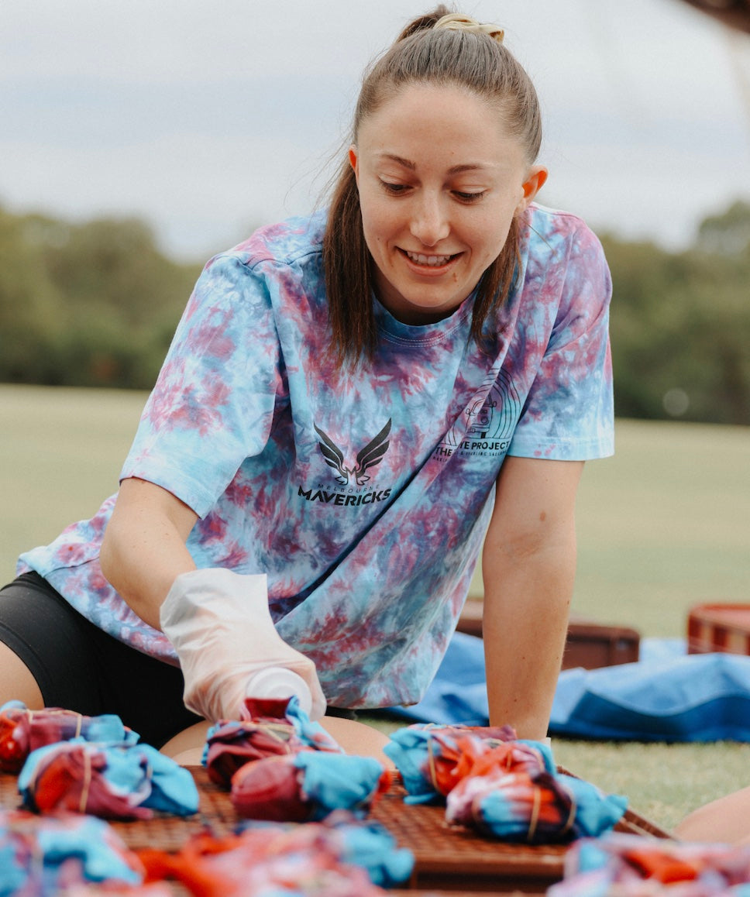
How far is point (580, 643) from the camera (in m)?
2.90
